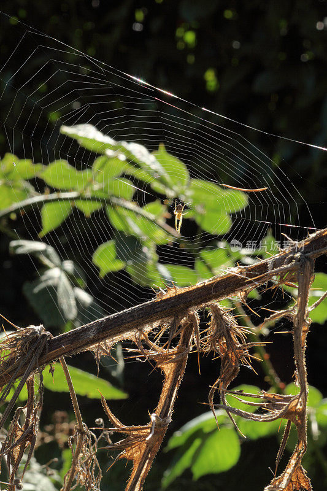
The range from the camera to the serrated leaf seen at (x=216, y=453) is 39.6 cm.
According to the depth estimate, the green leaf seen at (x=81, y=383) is 37.3 cm from the camera.
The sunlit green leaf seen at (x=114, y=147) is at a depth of 47.2 cm.
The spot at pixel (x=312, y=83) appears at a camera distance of 66.6 cm.
